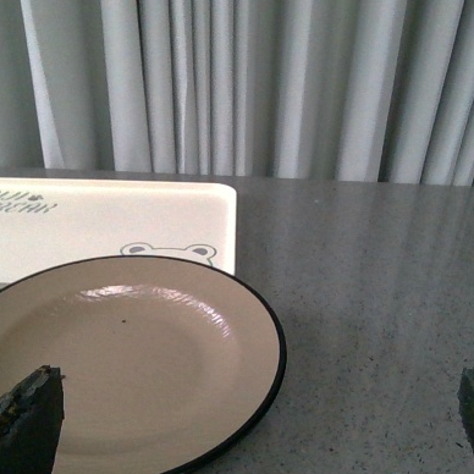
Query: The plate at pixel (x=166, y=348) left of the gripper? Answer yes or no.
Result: yes
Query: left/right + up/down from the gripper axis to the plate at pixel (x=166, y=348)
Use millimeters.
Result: 40 millimetres to the left, then 148 millimetres down
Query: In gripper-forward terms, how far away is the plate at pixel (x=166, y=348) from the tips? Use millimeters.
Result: roughly 193 millimetres
